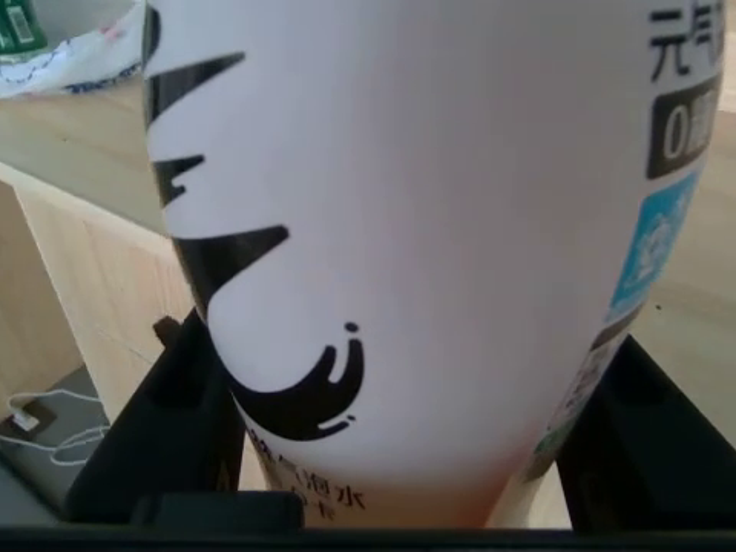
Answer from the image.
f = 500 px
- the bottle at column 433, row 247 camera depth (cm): 6
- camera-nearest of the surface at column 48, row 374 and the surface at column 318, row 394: surface at column 318, row 394
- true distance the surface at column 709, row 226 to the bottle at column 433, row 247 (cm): 34
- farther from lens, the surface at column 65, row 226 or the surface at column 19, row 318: surface at column 19, row 318
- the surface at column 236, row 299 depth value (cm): 7
